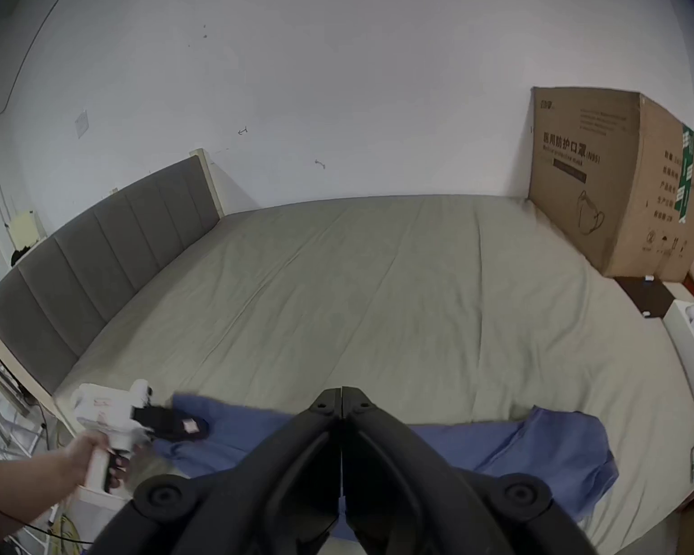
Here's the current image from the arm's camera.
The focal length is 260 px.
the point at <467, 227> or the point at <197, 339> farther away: The point at <467, 227>
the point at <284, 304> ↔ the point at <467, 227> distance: 59.4 centimeters
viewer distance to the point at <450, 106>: 80.8 centimeters
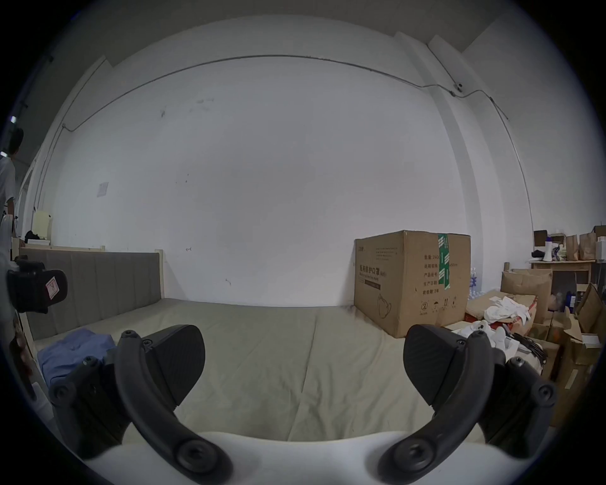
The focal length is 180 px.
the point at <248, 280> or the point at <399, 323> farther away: The point at <248, 280>
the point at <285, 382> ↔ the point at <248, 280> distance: 88.4 centimeters
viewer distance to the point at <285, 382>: 41.9 centimeters
